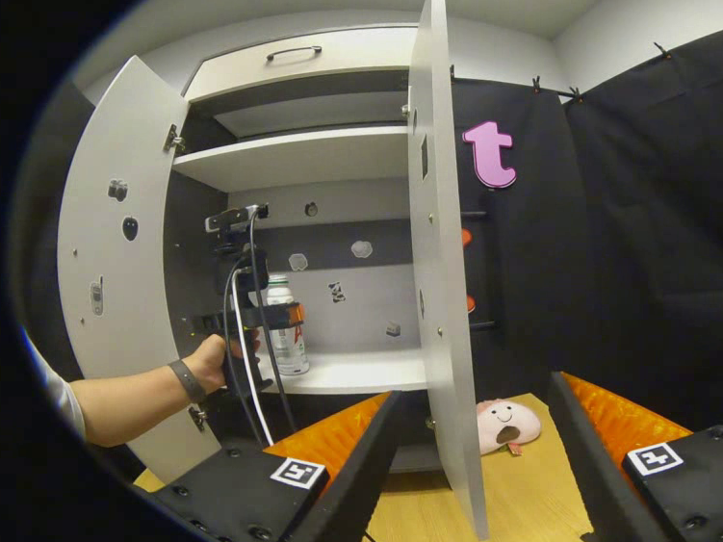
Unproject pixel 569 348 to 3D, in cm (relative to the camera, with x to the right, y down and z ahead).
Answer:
(72.2, 34.0, 89.1)

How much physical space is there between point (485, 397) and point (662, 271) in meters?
0.804

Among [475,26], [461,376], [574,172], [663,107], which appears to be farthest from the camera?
[475,26]

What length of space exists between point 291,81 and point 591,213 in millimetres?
1085

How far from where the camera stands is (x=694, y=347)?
483 mm

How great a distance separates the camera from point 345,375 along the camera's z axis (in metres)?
0.560

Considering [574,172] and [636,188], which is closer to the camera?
[636,188]

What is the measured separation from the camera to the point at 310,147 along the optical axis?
0.500m

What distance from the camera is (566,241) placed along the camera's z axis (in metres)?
0.894

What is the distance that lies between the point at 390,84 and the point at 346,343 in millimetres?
708

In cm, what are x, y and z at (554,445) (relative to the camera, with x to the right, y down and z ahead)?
(50.7, 61.2, 64.6)

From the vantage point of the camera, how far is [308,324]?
82.8 centimetres

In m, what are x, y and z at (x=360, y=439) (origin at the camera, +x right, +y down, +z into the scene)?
(-0.006, 0.072, 0.103)

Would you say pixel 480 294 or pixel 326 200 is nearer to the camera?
pixel 326 200

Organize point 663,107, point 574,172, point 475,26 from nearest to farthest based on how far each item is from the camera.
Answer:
1. point 663,107
2. point 574,172
3. point 475,26

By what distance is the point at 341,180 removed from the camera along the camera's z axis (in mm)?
739

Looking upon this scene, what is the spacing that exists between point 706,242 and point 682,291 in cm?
19.6

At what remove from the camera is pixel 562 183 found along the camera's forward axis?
899 mm

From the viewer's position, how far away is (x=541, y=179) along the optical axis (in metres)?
0.912

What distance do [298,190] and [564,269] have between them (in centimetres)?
91.5

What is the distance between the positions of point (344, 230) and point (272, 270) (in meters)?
0.233

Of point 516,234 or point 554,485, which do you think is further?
point 516,234

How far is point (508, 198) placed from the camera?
0.931m
